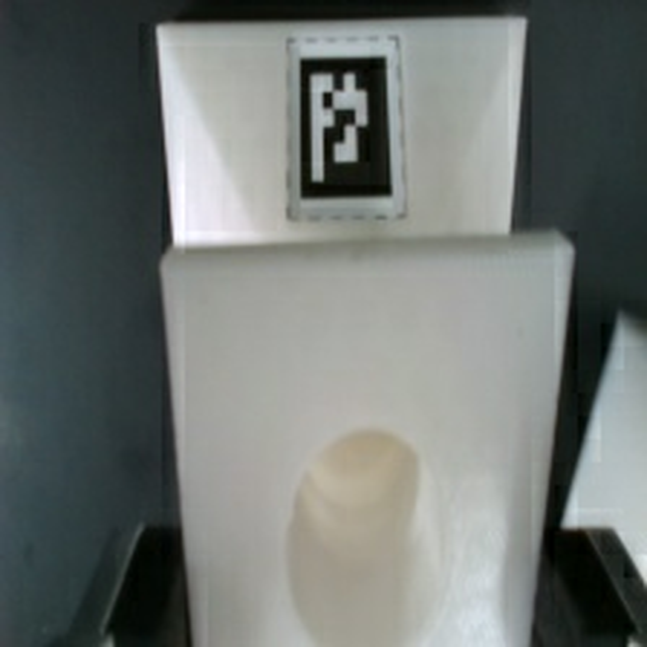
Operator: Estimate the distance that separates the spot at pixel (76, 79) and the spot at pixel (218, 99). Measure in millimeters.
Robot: about 53 millimeters
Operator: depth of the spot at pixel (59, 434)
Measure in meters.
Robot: about 0.135 meters
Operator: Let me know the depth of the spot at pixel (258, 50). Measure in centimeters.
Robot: about 8.6 centimeters
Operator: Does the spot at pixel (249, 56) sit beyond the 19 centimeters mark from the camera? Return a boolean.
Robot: false
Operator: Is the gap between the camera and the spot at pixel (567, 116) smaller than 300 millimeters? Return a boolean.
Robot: true
